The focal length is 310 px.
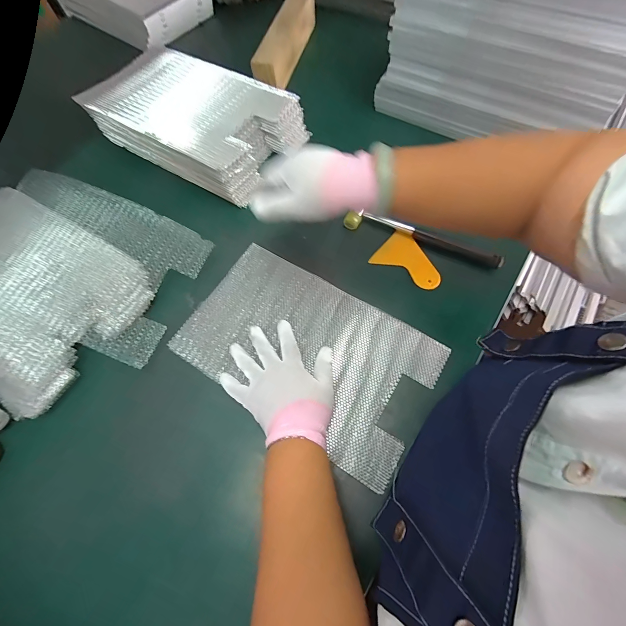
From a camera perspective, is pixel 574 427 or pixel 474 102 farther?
pixel 474 102

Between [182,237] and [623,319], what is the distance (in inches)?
18.51

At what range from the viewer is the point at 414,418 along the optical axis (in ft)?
1.24

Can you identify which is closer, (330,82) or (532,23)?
(532,23)

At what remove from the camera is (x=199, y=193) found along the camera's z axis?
568 mm

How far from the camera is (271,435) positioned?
333 millimetres

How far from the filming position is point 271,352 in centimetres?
40.2

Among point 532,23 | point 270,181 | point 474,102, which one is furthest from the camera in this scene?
point 474,102

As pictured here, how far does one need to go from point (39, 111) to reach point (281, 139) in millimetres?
931

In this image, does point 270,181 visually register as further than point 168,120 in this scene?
No

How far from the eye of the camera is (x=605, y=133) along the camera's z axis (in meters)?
0.26

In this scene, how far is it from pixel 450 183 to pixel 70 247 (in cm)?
48.8

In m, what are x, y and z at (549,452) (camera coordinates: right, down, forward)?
(0.141, 0.083, 0.183)

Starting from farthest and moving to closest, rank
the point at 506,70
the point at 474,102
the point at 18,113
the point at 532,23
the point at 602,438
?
the point at 18,113 → the point at 474,102 → the point at 506,70 → the point at 532,23 → the point at 602,438

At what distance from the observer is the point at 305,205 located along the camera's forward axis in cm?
33.1

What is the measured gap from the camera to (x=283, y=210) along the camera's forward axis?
1.104 feet

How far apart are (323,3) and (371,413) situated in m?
0.94

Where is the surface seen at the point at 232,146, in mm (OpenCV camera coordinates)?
(-125, -259, 478)

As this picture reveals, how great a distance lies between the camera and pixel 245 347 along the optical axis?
424 millimetres

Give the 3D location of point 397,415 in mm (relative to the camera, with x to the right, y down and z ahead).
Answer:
(105, 126, 380)

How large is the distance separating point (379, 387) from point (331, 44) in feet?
2.78

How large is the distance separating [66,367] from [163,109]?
438mm

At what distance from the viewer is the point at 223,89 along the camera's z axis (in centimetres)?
53.8
